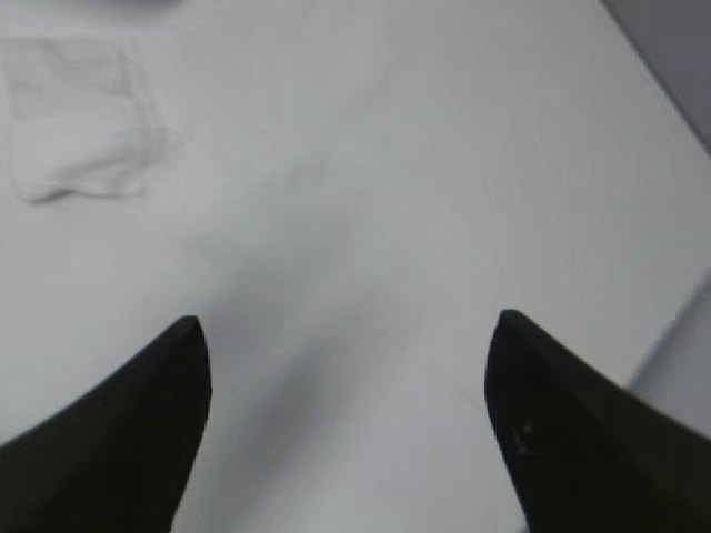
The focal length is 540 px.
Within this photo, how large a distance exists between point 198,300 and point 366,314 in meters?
0.11

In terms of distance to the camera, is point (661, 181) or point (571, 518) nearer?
point (571, 518)

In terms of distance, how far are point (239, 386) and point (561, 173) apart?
28.1 cm

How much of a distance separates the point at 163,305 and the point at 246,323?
5.1 centimetres

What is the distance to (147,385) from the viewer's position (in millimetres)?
89

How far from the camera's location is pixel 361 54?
0.34 metres

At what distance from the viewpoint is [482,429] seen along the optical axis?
43.6 cm

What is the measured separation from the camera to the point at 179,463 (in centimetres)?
10.3

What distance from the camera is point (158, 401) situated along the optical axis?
92 millimetres

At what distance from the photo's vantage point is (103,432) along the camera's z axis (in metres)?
0.08

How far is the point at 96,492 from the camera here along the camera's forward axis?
0.230ft

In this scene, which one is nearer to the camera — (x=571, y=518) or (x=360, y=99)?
(x=571, y=518)

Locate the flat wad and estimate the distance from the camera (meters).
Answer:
[78,117], 0.286 meters

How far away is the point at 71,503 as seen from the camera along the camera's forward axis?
0.209 feet

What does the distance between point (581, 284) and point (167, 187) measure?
328 mm

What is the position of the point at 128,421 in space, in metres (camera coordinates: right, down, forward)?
(-0.034, 0.026, 0.081)

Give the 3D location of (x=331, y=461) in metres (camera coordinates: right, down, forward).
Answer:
(-0.019, 0.152, 0.386)

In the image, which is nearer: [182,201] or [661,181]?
[182,201]
